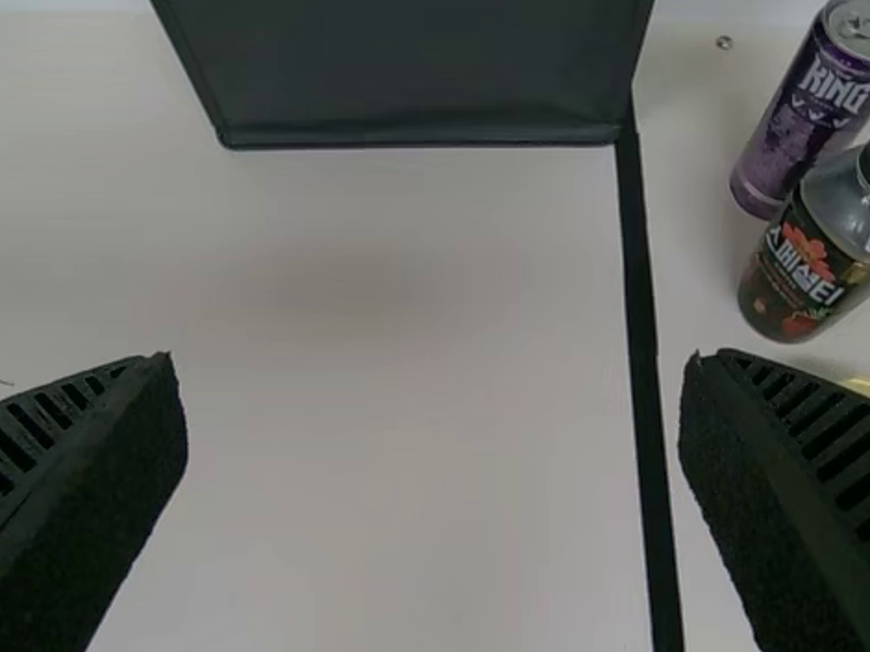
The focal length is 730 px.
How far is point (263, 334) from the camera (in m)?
0.470
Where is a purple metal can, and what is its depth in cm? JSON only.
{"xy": [863, 39], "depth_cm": 38.5}
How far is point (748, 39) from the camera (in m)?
0.586
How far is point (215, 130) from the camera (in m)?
0.517
